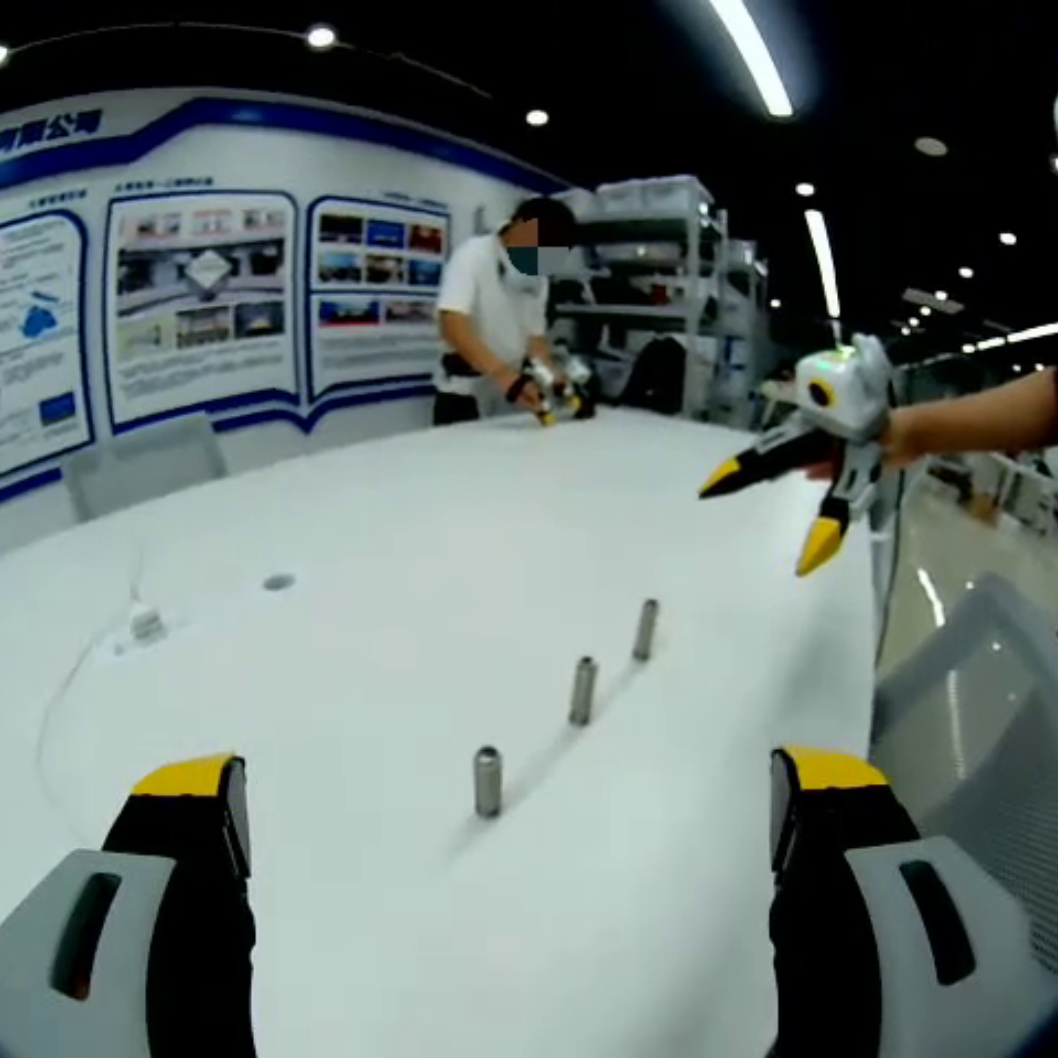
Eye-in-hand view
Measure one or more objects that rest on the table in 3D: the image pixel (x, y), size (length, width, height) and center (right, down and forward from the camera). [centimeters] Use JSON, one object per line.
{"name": "metal cylinder", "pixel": [488, 763], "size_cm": [1.3, 0.9, 5.5], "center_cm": [-2.1, 14.7, 23.7]}
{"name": "metal cylinder", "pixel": [583, 693], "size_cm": [1.6, 0.6, 5.3], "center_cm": [3.9, 11.9, 31.3]}

